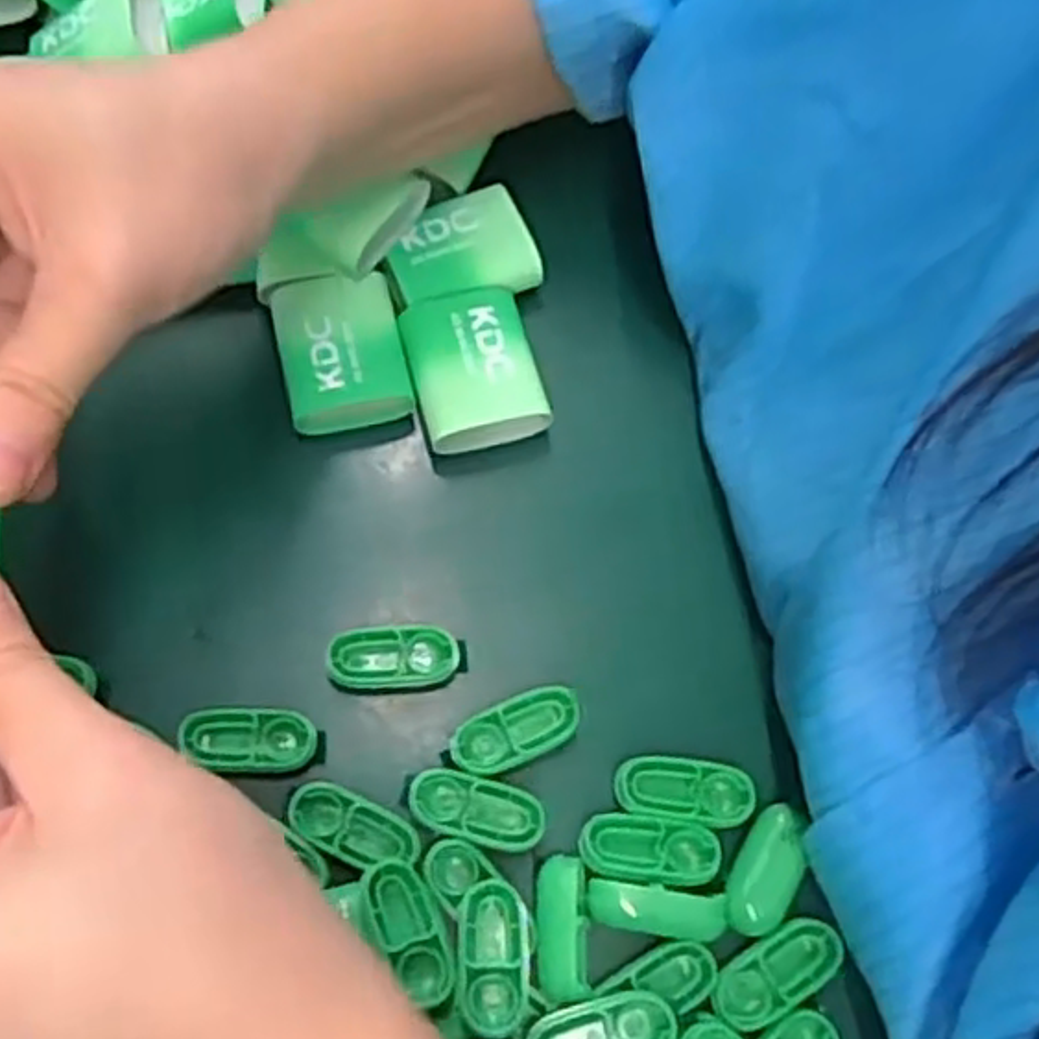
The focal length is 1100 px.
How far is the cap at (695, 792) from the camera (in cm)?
28.0
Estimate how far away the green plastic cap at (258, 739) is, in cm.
28.4
